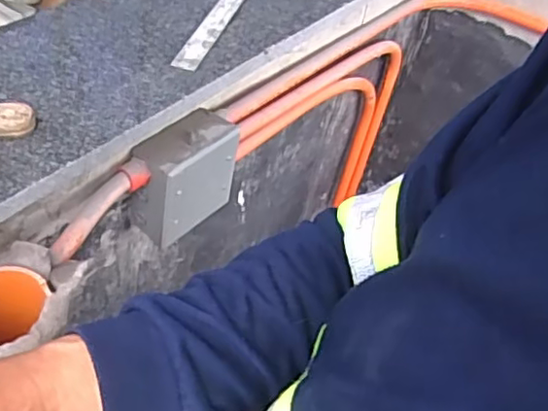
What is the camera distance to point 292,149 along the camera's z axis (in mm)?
1030

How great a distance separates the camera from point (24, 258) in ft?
1.578

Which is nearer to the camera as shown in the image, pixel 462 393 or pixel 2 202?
pixel 462 393

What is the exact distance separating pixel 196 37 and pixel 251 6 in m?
0.103

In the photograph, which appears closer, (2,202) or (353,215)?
(353,215)

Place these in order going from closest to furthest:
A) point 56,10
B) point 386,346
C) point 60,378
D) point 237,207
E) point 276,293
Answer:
1. point 386,346
2. point 60,378
3. point 276,293
4. point 56,10
5. point 237,207

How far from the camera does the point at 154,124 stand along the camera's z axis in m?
0.546

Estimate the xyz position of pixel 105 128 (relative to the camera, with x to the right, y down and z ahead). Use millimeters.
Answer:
(-145, -66, 512)

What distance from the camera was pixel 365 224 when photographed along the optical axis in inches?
13.81

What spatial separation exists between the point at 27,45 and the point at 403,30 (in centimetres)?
77.3

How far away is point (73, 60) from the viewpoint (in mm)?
574

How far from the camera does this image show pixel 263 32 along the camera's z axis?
0.670m

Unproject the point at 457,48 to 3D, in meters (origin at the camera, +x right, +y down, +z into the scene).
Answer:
(0.324, -0.285, 1.159)

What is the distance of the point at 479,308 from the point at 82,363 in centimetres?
17.7

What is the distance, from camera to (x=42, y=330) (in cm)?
43.3

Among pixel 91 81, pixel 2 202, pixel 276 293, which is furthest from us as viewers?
pixel 91 81

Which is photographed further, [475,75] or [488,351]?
[475,75]

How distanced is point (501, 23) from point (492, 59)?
2.79 inches

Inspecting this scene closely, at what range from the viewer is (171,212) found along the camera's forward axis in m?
0.665

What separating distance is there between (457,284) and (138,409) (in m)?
0.163

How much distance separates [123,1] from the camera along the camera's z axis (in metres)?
0.670

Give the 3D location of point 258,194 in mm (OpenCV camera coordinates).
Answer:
(-27, -18, 1012)

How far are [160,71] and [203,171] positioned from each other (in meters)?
0.128
